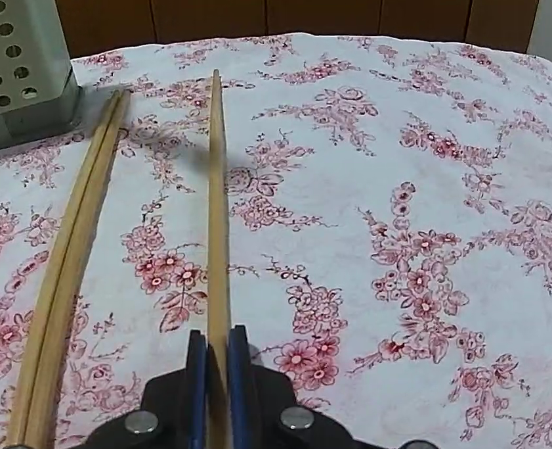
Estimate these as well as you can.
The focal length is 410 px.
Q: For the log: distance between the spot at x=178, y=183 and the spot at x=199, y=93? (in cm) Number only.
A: 8.8
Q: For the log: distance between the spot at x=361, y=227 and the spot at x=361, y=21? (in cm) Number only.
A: 138.8
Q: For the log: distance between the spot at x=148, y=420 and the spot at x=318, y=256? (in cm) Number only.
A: 10.1
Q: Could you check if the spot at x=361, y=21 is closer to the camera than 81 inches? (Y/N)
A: Y
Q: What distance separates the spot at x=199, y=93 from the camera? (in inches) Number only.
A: 9.7
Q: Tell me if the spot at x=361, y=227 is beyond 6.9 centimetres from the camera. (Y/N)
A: Y
